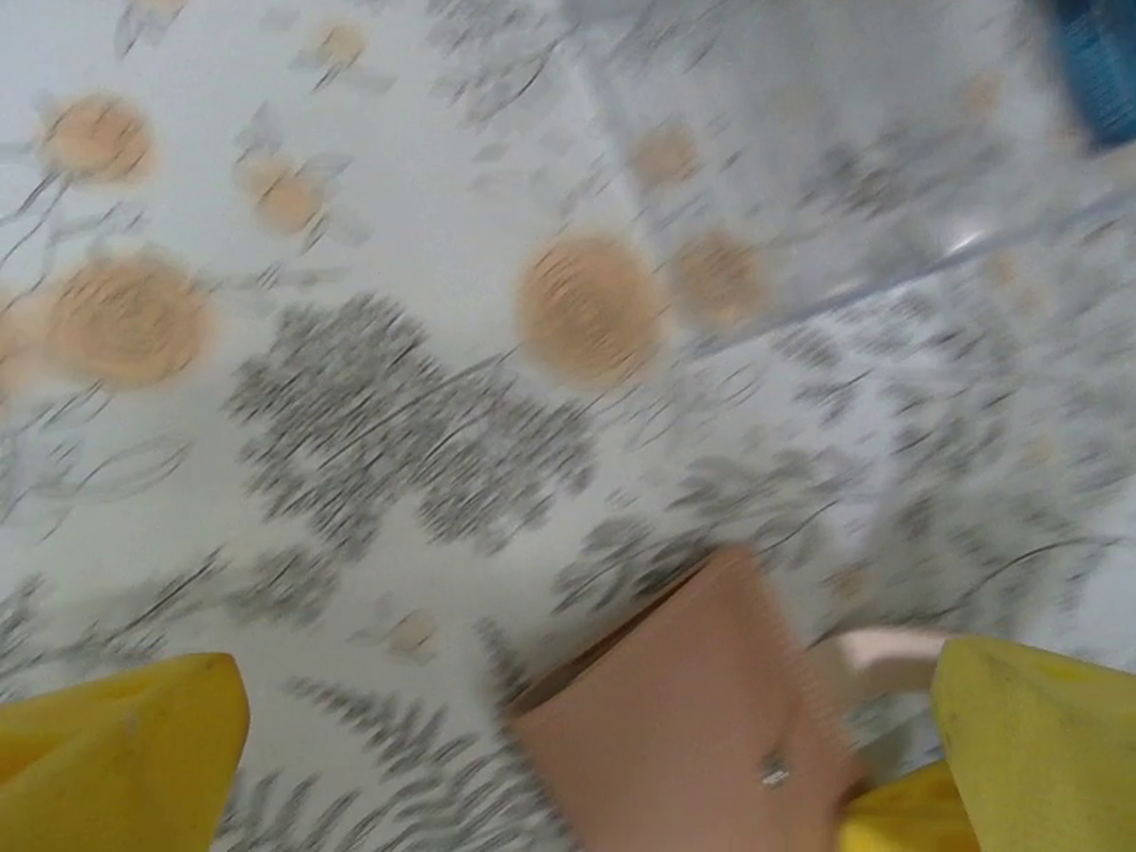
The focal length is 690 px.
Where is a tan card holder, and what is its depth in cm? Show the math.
Position in the image: (687, 735)
Endpoints: (565, 816), (813, 679)
Span in pixels = √((813 − 565)² + (816 − 679)²) = 283 px
Real span ≈ 7.3 cm
Depth = focal length × real span / span in pixels = 690 × 7.3 / 283 = 17.8 cm
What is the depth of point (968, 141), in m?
0.247
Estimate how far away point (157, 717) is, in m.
0.077
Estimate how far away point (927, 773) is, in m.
0.187
